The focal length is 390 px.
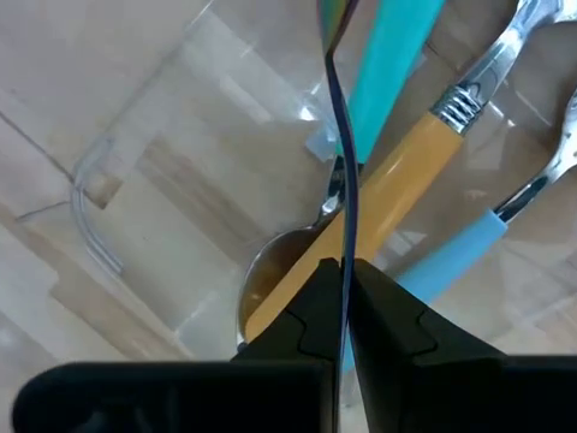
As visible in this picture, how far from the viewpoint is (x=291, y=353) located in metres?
0.06

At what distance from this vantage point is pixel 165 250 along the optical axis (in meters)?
0.16

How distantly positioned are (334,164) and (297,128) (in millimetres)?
17

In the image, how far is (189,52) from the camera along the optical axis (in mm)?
129

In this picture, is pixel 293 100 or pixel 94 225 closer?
pixel 293 100

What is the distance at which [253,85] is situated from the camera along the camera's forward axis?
0.13m

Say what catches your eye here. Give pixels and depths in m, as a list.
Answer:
- yellow-handled spoon [414, 156]: 0.105 m

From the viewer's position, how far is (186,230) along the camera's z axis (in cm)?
15.1

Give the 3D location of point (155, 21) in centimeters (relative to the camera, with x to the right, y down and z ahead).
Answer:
(-4.3, -6.3, 12.9)

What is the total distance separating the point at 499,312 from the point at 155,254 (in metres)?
0.13

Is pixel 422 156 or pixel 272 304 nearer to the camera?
pixel 422 156

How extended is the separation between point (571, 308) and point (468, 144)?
0.06 metres

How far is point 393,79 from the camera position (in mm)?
102

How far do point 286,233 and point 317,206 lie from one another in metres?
0.02

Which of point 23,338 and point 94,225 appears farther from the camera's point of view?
point 23,338

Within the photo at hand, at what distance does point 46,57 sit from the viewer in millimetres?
144

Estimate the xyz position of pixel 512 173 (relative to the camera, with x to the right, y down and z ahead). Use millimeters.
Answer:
(67, -13, 112)

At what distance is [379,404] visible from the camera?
80mm
